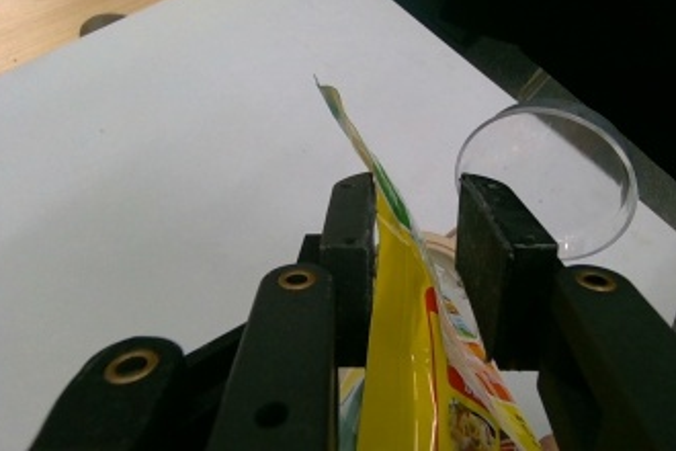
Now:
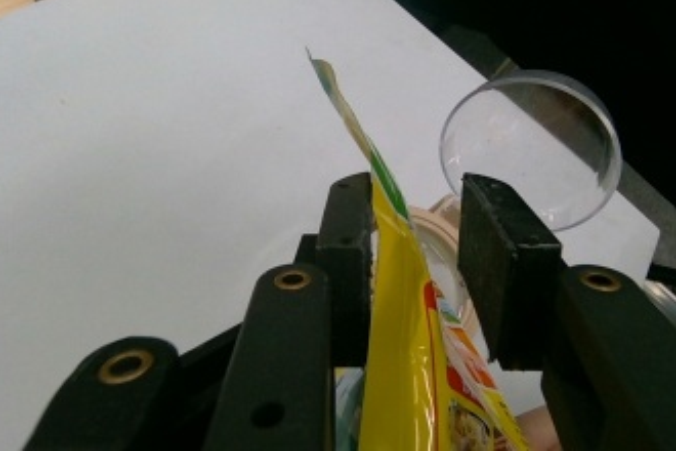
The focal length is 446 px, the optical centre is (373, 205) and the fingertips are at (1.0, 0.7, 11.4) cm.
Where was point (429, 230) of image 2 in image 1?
[444, 254]
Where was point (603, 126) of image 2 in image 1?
[616, 152]
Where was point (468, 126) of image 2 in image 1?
[488, 149]
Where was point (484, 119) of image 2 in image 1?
[505, 143]
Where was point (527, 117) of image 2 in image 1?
[552, 137]
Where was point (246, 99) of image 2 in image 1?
[269, 123]
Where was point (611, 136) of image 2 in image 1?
[624, 161]
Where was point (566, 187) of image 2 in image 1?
[594, 206]
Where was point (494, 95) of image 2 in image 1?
[517, 118]
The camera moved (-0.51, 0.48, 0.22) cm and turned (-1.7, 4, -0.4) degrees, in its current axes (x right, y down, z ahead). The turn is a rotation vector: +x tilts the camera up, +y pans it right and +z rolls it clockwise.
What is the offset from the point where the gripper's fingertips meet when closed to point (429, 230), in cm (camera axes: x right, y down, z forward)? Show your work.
Same point in image 1: (444, 254)
Lens distortion: small, but the point shifts too little to triangulate reliably
Depth ≈ 23.7 cm
Right of the camera = (x - centre x) × depth / focal length = (429 - 373) × 23.7 / 446 = 3.0 cm
Down from the camera = (y - centre y) × depth / focal length = (230 - 205) × 23.7 / 446 = 1.3 cm
From the fingertips = (right, down, depth) - fingertips = (3.0, 1.3, 23.7) - (1.0, 0.7, 11.4) = (2.0, 0.6, 12.3) cm
Between the fingers? no
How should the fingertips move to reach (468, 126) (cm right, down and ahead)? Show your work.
Same point in image 1: (488, 149)
Lens distortion: small, but the point shifts too little to triangulate reliably
Depth ≈ 20.5 cm
Right of the camera = (x - centre x) × depth / focal length = (468 - 373) × 20.5 / 446 = 4.4 cm
Down from the camera = (y - centre y) × depth / focal length = (126 - 205) × 20.5 / 446 = -3.6 cm
From the fingertips = (right, down, depth) - fingertips = (4.4, -3.6, 20.5) - (1.0, 0.7, 11.4) = (3.4, -4.3, 9.1) cm
Between the fingers? no
